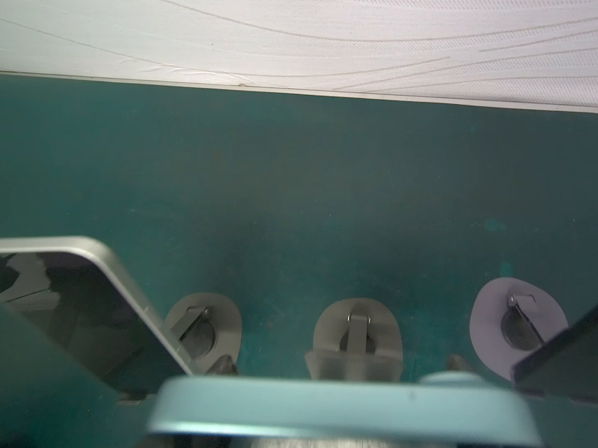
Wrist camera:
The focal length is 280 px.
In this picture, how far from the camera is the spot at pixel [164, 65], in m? About 0.389 m from the camera.
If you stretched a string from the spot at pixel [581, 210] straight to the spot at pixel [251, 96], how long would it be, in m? About 0.388 m, straight-line.
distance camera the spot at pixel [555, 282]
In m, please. I'd say 0.228 m.
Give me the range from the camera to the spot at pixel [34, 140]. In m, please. Depth: 0.412 m.
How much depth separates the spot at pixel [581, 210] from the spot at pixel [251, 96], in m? 0.123 m.
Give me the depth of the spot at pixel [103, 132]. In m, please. Looks like 0.392 m.
